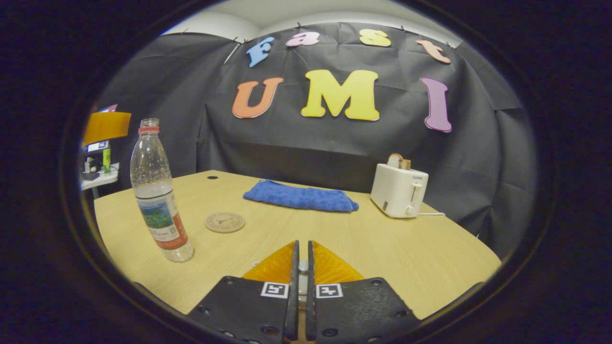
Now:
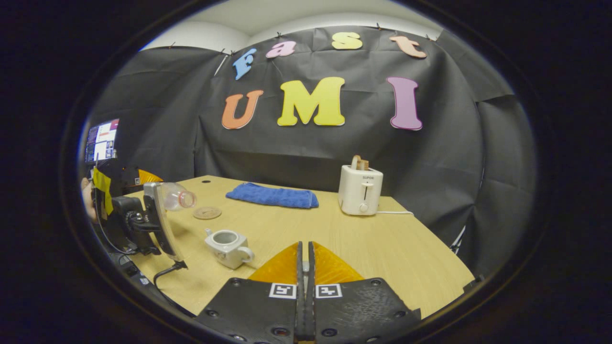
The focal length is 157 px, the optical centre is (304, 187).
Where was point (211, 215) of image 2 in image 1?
[232, 225]
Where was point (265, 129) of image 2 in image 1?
[285, 120]
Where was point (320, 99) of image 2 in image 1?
[352, 91]
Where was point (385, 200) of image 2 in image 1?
hidden
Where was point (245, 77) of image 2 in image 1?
[260, 64]
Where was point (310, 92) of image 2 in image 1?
[340, 83]
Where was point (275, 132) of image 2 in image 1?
[298, 123]
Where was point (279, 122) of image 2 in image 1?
[303, 112]
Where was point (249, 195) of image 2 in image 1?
[276, 196]
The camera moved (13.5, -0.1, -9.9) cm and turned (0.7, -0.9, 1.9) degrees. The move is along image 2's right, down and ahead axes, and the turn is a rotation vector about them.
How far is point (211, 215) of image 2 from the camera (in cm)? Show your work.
Match in image 1: (232, 225)
Lens distortion: too large to triangulate
Depth by eye ≈ 40.7 cm
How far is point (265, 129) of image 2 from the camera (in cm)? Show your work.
Match in image 1: (285, 120)
Lens distortion: too large to triangulate
Depth by eye ≈ 87.4 cm
